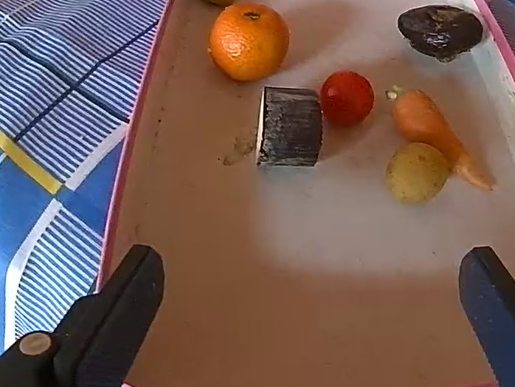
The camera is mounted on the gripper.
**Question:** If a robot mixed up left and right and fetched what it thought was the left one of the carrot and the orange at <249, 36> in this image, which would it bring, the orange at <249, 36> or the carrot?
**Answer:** the carrot

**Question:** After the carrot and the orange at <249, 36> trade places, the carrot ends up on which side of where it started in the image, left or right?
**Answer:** left

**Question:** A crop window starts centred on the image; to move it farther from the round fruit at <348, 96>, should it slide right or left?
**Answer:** left

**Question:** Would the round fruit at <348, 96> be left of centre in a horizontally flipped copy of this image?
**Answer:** yes

